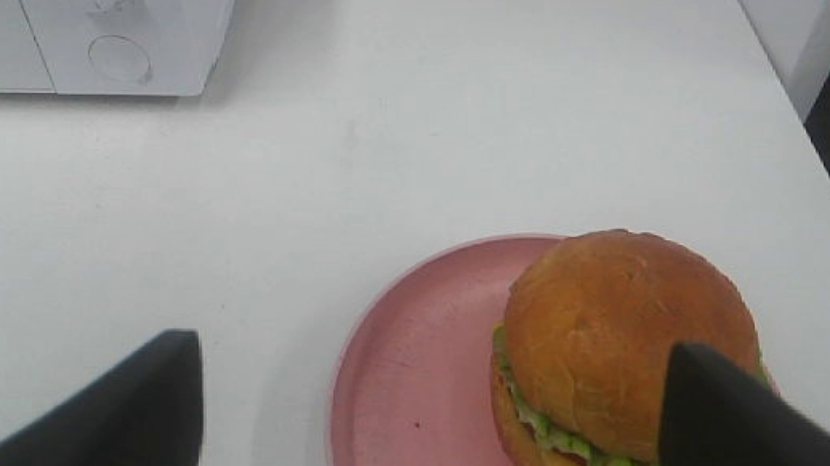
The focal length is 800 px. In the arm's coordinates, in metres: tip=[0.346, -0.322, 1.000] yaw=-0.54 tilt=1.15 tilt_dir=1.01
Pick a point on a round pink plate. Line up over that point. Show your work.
Round pink plate: at (410, 437)
Where the gripper would land: below the picture
Error right in the picture ≈ 0.001 m
Error up in the picture ≈ 0.116 m
Picture right, in the arm's axes = (cos(yaw), sin(yaw)) = (cos(-0.54), sin(-0.54)) = (0.858, -0.514)
Picture up, in the arm's axes = (-sin(yaw), cos(yaw)) = (0.514, 0.858)
Move = error right × picture right + error up × picture up = 0.001 × (0.858, -0.514) + 0.116 × (0.514, 0.858) = (0.060, 0.099) m
Target = tip + move = (0.346, -0.322) + (0.060, 0.099) = (0.406, -0.223) m
Length of the move = √(0.060² + 0.099²) = 0.116 m
Lined up already (within 0.02 m)? 0.116 ≥ 0.02, so no
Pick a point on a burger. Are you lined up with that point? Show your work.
Burger: at (619, 333)
Where the gripper would land: below the picture
Error right in the picture ≈ 0.076 m
Error up in the picture ≈ 0.110 m
Picture right, in the arm's axes = (cos(yaw), sin(yaw)) = (cos(-0.54), sin(-0.54)) = (0.858, -0.514)
Picture up, in the arm's axes = (-sin(yaw), cos(yaw)) = (0.514, 0.858)
Move = error right × picture right + error up × picture up = 0.076 × (0.858, -0.514) + 0.110 × (0.514, 0.858) = (0.122, 0.055) m
Target = tip + move = (0.346, -0.322) + (0.122, 0.055) = (0.468, -0.267) m
Length of the move = √(0.122² + 0.055²) = 0.134 m
Lined up (within 0.02 m)? 0.134 ≥ 0.02, so no
